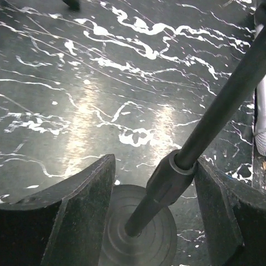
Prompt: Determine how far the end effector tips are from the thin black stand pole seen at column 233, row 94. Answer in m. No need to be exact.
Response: 0.08

